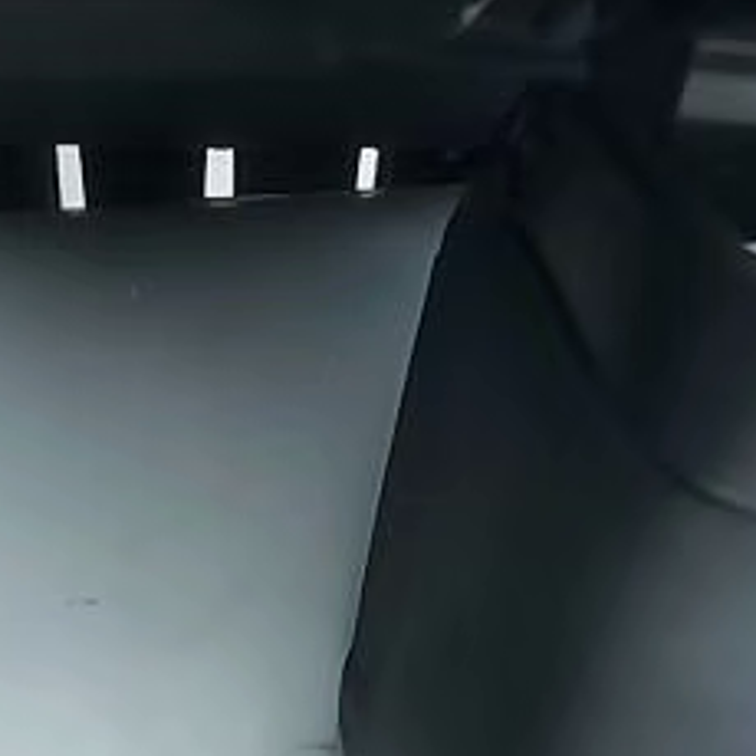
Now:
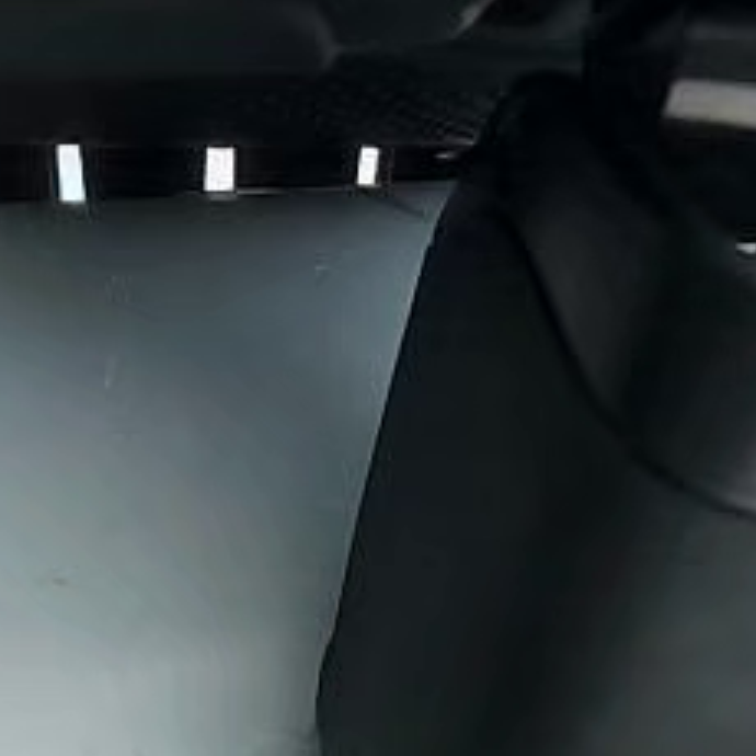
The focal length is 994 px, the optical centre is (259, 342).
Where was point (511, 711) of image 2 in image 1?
on the gripper
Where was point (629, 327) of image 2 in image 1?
on the gripper
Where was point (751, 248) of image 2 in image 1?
on the gripper
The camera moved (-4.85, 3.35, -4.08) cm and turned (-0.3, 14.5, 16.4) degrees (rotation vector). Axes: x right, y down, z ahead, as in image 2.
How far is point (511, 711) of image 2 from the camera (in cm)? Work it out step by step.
Same point in image 1: it moves with the camera, so can't triangulate
Estimated depth ~ 6.0 cm
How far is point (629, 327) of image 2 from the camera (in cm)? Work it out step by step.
Same point in image 1: it moves with the camera, so can't triangulate
Estimated depth ~ 5.2 cm
